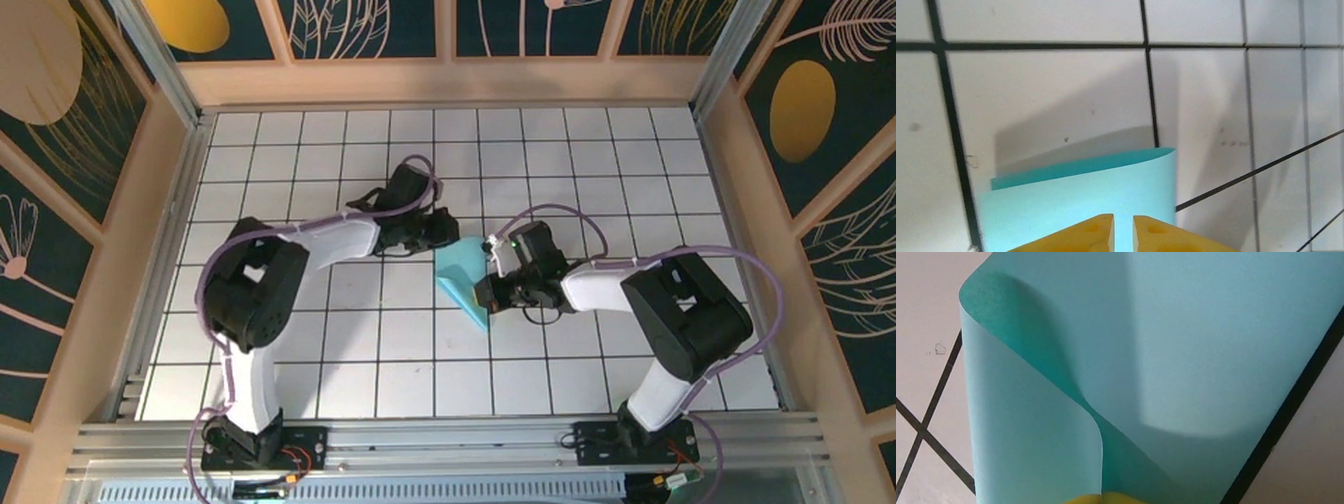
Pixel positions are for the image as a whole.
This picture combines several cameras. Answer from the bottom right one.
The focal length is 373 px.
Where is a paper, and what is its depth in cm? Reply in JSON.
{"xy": [1216, 288], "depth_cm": 8.6}
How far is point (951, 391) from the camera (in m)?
0.132
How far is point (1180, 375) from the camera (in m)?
0.089
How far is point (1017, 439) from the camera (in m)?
0.106
